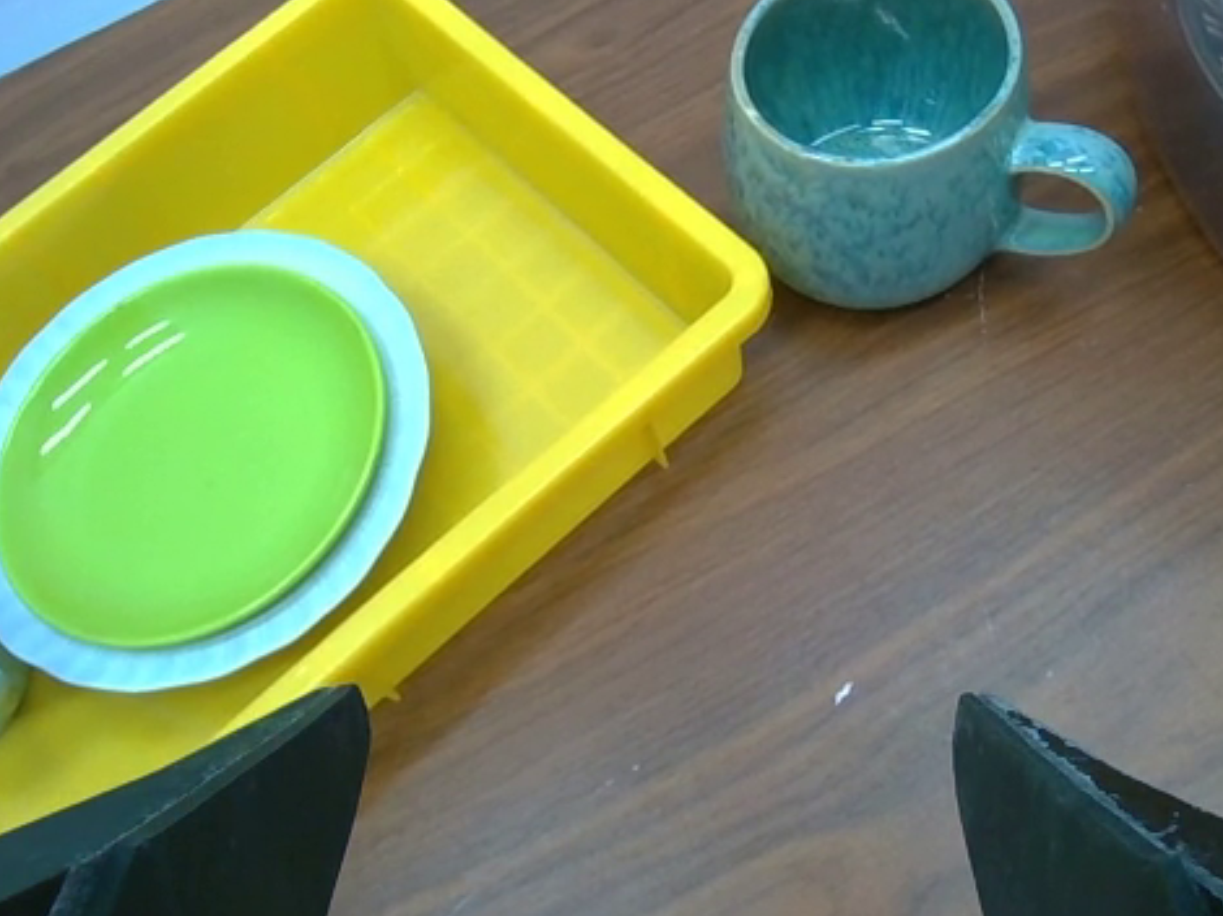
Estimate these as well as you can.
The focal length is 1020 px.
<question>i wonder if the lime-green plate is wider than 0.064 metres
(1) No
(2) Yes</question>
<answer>2</answer>
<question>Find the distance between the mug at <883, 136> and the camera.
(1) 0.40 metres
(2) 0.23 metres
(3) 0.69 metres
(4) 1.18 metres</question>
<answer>1</answer>
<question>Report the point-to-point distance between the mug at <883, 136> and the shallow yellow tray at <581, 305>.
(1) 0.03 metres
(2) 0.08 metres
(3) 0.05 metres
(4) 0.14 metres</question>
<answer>4</answer>
